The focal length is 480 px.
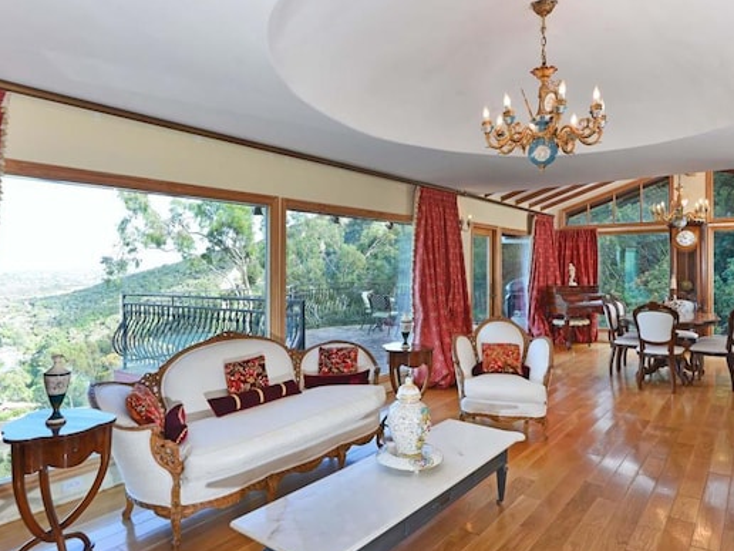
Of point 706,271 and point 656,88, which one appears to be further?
point 706,271

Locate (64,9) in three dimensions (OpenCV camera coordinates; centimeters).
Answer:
(-128, -113, 207)

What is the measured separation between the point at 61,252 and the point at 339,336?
284 cm

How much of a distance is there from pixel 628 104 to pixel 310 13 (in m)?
2.91

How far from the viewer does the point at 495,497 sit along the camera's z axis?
3.09 metres

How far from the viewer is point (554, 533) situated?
2671mm

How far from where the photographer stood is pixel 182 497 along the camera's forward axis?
267 cm

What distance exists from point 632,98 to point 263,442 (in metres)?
3.87

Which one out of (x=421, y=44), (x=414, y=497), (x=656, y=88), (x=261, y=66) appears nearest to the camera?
(x=414, y=497)

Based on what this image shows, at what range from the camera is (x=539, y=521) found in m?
2.80

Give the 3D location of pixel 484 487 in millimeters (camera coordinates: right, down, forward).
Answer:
(796, 1436, 3227)

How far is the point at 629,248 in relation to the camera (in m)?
9.43

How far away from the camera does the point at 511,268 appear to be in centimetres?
887

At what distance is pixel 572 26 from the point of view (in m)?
2.95

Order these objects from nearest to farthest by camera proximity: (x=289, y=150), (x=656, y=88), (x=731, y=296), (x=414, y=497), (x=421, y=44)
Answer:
(x=414, y=497), (x=421, y=44), (x=656, y=88), (x=289, y=150), (x=731, y=296)

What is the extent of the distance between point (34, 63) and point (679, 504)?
4.55 m

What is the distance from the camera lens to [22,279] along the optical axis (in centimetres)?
313

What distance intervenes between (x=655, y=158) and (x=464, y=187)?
7.93 ft

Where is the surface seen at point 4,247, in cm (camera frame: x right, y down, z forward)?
(-227, -18, 306)

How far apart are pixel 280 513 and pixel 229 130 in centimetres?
291

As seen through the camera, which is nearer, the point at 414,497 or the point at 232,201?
the point at 414,497

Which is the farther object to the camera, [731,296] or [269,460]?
[731,296]

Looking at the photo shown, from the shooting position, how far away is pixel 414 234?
20.2ft
